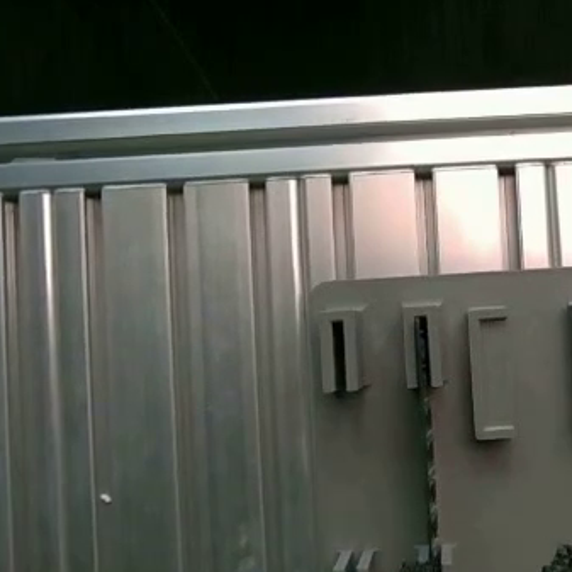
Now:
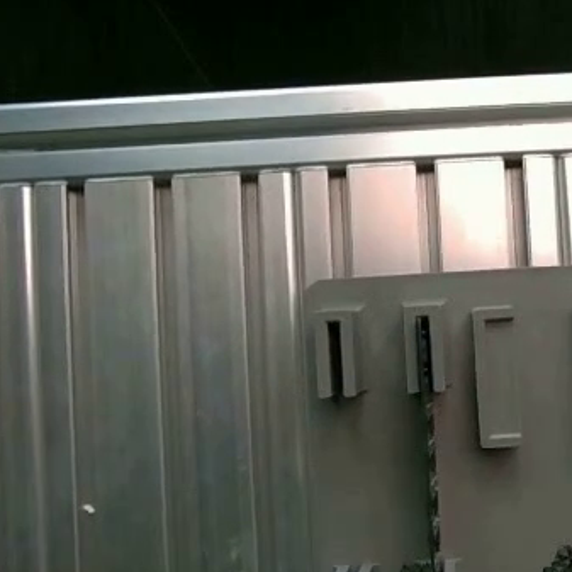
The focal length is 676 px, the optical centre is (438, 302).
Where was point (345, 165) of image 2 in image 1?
[347, 173]
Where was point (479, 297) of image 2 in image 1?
[474, 298]
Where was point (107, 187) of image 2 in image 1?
[123, 194]
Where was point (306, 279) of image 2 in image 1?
[311, 280]
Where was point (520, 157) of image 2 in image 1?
[513, 165]
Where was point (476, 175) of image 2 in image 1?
[471, 182]
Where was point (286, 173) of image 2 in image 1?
[291, 181]
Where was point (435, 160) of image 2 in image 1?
[433, 168]
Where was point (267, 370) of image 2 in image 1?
[274, 367]
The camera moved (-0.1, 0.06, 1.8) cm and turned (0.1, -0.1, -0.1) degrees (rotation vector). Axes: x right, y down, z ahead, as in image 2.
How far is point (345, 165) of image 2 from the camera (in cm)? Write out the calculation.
Same point in image 1: (347, 173)
Lens distortion: small
Without the rotation = (347, 173) rotated by (-0.1, 0.1, 0.1) degrees = (348, 174)
Disparity in y = 174 - 165 = 9 px, too small to triangulate
Estimated depth: about 30.4 cm
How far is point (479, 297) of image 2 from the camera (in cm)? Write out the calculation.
Same point in image 1: (474, 298)
Lens distortion: small
Without the rotation = (474, 298) rotated by (-0.1, 0.1, 0.1) degrees = (475, 299)
Disparity in x = 475 - 479 = -4 px, too small to triangulate
Estimated depth: about 29.4 cm
